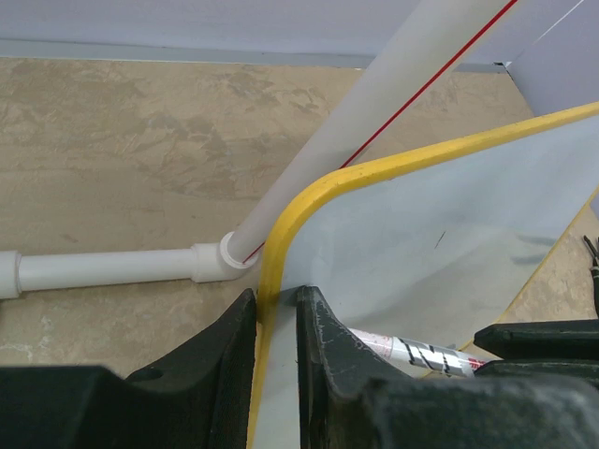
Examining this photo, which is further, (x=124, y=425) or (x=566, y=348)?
(x=566, y=348)

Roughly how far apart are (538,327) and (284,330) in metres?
0.098

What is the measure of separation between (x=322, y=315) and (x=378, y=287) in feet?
0.261

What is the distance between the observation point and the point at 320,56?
1.892ft

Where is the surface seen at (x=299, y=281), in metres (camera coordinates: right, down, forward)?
(0.000, 0.020, 0.141)

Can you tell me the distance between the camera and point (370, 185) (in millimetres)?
133

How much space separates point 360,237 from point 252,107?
36.0cm

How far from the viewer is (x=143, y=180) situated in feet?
1.233

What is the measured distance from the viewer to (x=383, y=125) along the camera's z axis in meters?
0.174

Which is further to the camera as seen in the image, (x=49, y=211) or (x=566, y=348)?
(x=49, y=211)

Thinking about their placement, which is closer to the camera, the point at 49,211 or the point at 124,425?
the point at 124,425

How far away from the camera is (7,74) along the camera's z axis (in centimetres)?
36.5

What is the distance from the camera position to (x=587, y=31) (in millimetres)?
733

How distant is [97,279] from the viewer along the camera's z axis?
307 mm

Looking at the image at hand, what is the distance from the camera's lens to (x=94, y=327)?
1.009ft

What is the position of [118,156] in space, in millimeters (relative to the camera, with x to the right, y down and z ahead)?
(-168, -63, 375)

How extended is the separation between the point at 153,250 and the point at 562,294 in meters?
0.575
